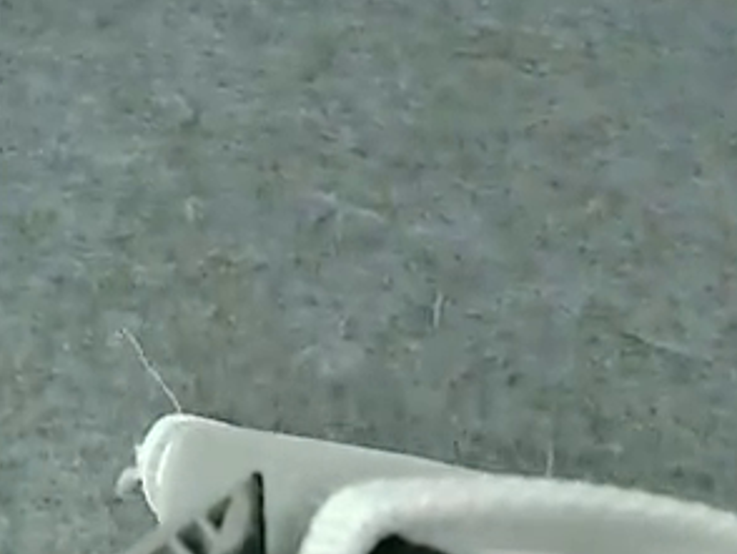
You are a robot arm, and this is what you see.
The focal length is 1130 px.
The distance between the lens and the point at (277,124) is 38.4 cm.
From the viewpoint of this photo, the point at (698,23) is 43.4 cm away.
Along the camera's viewing axis, the point at (302,104) is 39.1 cm out.
Relative to the camera, the point at (304,284) sits at a depth of 34.6 cm.
